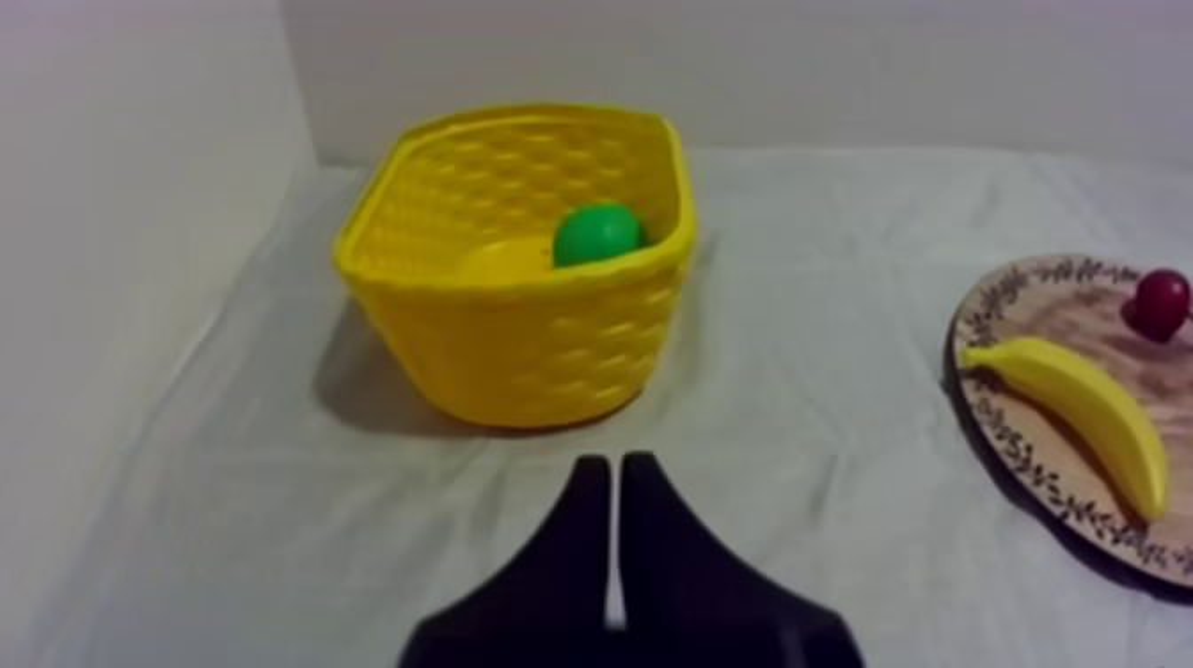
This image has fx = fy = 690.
Before I do anything, I need to know how wide the yellow basket is. Report lengths in centimeters.
About 18.1 centimeters.
Is the yellow basket or is the green pear the farther one from the camera?
The green pear.
Judging from the image, how far is the green pear located at (597, 233) from the yellow basket located at (513, 320)? Report lengths in centimeters.
About 13.7 centimeters.
